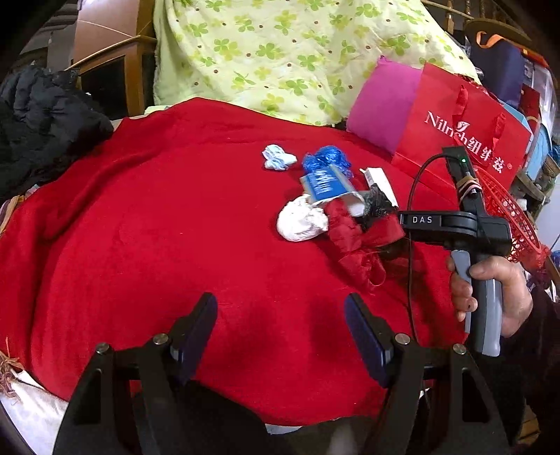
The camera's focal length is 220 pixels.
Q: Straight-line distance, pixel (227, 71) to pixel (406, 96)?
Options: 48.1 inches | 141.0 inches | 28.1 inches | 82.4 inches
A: 28.1 inches
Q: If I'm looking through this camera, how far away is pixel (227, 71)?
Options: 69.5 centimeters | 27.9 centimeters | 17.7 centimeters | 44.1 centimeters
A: 69.5 centimeters
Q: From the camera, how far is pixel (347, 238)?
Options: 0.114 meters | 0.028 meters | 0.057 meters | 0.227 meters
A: 0.227 meters
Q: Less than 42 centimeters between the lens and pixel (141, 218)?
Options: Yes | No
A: Yes
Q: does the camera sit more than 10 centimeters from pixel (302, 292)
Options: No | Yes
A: Yes
